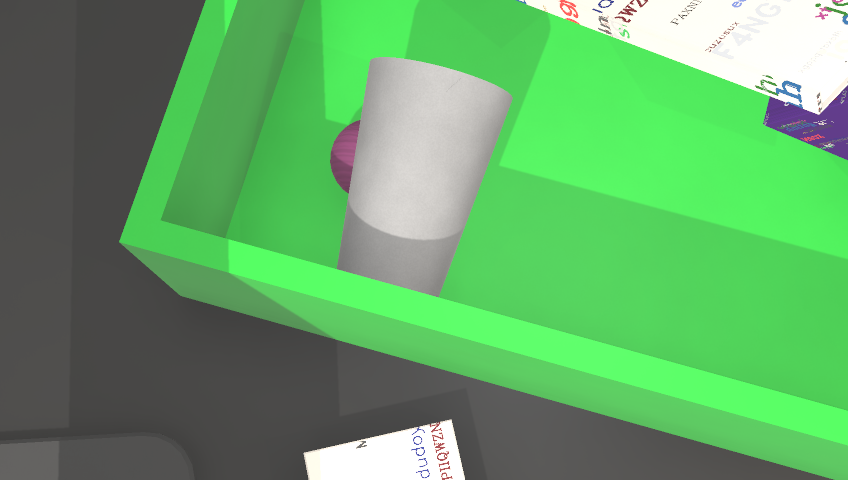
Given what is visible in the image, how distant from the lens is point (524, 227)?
0.576 metres

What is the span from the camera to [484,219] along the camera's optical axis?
577 mm

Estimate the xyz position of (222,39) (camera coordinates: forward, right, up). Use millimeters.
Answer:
(475, -89, 88)

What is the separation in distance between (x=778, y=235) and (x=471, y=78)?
7.98 inches

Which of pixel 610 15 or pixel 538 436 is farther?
pixel 538 436

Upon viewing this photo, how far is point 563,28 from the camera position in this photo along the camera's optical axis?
604 millimetres

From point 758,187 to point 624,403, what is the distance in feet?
0.527

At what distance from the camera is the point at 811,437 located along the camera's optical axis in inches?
17.36

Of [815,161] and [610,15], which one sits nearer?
[610,15]

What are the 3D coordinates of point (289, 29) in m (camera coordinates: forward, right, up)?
(0.590, -0.073, 0.115)

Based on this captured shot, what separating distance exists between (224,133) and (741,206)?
0.901 feet

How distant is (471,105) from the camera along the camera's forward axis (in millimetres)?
488

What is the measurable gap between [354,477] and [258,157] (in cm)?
18.0

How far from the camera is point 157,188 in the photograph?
1.506 feet

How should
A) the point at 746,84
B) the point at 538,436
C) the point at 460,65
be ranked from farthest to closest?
the point at 460,65, the point at 538,436, the point at 746,84

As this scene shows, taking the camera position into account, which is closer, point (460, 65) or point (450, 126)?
point (450, 126)

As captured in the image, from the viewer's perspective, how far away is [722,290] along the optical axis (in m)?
0.569

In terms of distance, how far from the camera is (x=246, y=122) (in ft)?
1.814

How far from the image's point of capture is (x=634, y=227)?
0.577m

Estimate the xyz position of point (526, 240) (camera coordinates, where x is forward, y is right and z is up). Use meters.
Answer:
(0.575, 0.054, 0.000)

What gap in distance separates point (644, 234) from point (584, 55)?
106mm

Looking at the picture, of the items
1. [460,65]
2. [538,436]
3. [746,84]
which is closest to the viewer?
[746,84]

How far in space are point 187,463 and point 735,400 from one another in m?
0.269
